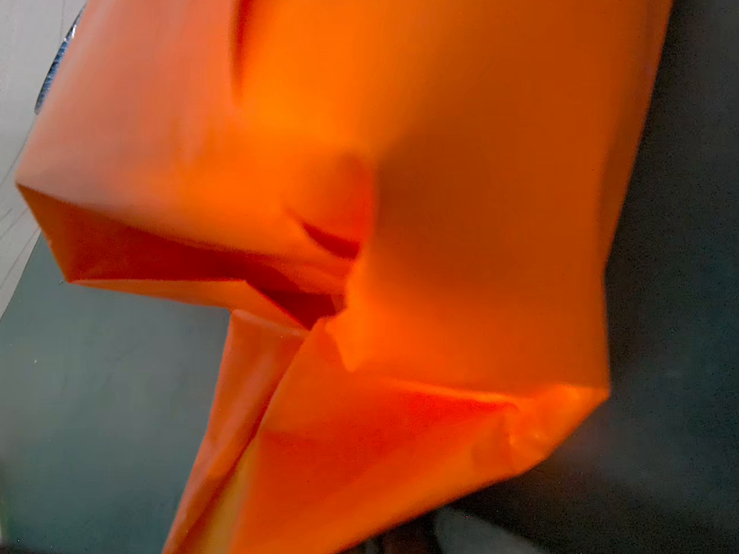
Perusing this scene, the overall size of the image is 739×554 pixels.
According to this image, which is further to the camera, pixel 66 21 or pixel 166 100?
pixel 66 21

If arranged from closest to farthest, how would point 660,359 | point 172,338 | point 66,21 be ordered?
point 660,359, point 172,338, point 66,21

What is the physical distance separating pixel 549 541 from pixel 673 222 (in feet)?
0.215

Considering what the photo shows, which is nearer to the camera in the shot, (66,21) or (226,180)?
(226,180)

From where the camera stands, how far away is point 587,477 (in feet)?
0.253

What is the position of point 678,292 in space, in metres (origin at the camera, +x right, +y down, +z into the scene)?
(0.061, 0.003, 0.075)

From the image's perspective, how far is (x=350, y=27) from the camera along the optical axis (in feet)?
0.168

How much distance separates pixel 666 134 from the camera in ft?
0.272

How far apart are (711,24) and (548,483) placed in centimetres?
10.0

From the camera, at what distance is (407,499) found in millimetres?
75

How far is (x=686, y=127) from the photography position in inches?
3.19

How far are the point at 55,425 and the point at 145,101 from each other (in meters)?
0.280

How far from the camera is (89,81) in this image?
88mm

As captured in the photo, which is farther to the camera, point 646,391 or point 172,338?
point 172,338

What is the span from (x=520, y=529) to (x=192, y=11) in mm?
112

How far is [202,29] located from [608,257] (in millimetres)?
89

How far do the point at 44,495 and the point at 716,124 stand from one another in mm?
351

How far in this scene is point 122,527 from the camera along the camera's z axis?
174 millimetres

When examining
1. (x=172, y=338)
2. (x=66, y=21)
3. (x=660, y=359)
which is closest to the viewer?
(x=660, y=359)

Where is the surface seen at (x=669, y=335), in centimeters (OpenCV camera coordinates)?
(5.8, 1.0, 7.5)

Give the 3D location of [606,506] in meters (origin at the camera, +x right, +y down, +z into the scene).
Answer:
(0.045, 0.041, 0.074)

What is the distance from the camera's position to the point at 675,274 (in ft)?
0.251

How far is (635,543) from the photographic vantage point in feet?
0.230
